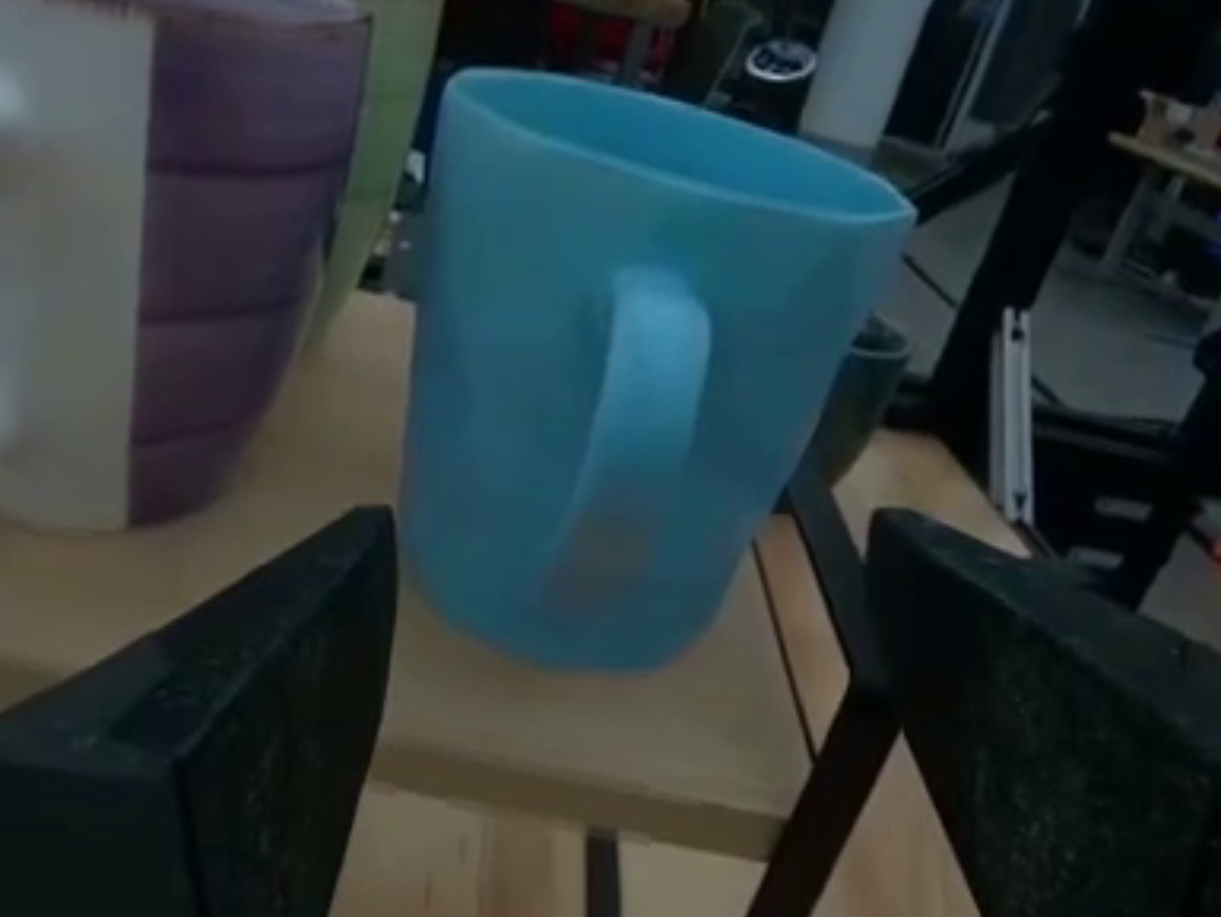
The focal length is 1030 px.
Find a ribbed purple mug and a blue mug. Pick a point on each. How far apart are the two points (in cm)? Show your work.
Ribbed purple mug: pixel (58, 201), depth ≈ 15.8 cm
Blue mug: pixel (658, 249), depth ≈ 15.3 cm
Offset in the image plane ≈ 9.3 cm
Depth offset = 15.8 - 15.3 = 0.5 cm
Total distance = sqrt(offset in the image plane^2 + depth offset^2) = sqrt(9.3^2 + 0.5^2) = 9.3 cm
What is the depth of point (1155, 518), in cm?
77.4
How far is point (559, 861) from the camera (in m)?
0.33
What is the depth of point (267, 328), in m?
0.19
